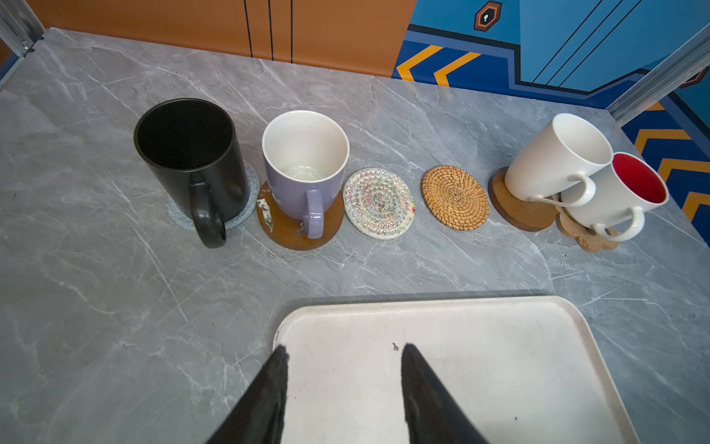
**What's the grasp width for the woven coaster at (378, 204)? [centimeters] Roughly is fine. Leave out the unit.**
10

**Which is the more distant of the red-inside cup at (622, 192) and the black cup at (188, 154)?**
red-inside cup

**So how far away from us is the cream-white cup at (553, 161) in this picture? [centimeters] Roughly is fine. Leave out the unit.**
32

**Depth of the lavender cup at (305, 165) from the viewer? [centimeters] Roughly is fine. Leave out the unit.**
33

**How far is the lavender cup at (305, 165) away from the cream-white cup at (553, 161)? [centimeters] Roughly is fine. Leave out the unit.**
32

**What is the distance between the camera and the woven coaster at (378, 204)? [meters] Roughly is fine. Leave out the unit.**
0.34

